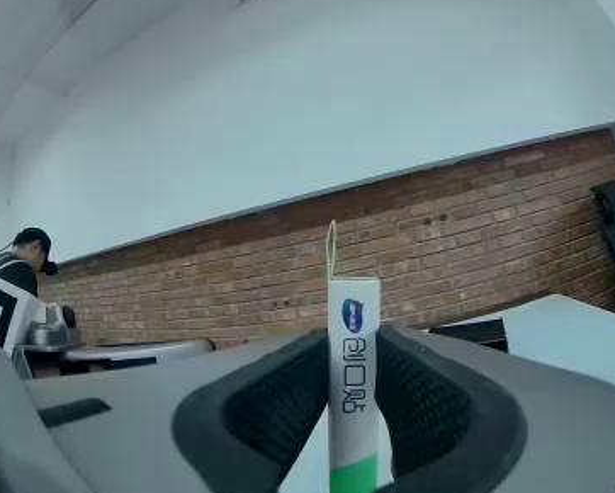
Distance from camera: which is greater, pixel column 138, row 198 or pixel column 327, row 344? pixel column 138, row 198
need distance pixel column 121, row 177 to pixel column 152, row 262 0.56 metres
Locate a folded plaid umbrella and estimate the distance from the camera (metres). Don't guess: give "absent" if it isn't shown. absent
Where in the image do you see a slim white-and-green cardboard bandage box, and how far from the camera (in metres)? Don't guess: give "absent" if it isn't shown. column 354, row 391, 0.11 metres
